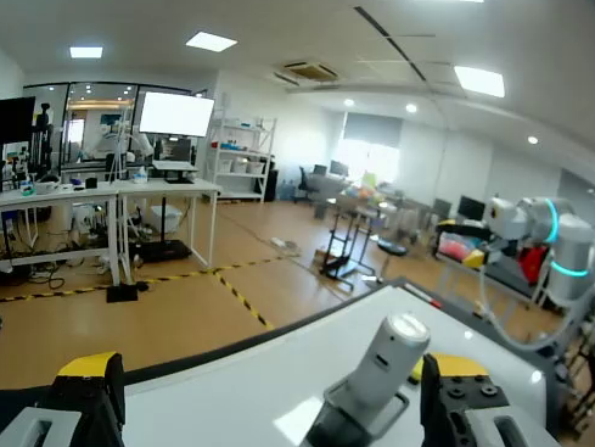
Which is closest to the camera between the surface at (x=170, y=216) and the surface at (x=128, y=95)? the surface at (x=170, y=216)
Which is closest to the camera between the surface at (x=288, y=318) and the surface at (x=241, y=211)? the surface at (x=288, y=318)
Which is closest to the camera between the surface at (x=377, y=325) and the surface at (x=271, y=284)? the surface at (x=377, y=325)
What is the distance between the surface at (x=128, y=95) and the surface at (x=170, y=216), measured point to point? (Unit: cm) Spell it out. three hundred sixty-nine centimetres
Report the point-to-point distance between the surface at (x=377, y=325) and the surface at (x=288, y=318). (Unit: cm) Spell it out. one hundred thirty-two centimetres
